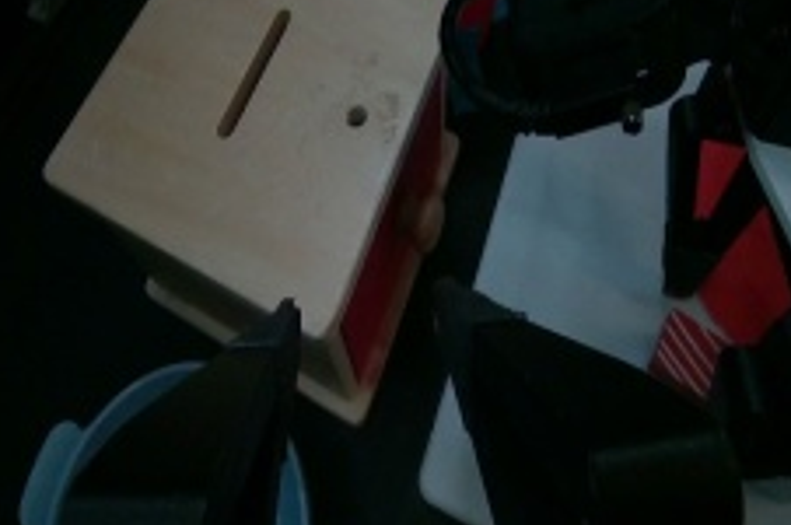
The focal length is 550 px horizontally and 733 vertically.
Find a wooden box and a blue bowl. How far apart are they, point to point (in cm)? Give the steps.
Wooden box: at (260, 110), depth ≈ 24.6 cm
Blue bowl: at (50, 481), depth ≈ 25.7 cm
Gap in the image plane ≈ 16.5 cm
Depth gap = 25.7 − 24.6 = 1.1 cm
Distance = √(gap in the image plane² + depth gap²) = √(16.5² + 1.1²) = 16.5 cm
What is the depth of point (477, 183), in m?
0.347
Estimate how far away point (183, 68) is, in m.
0.262
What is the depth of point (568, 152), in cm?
34.3
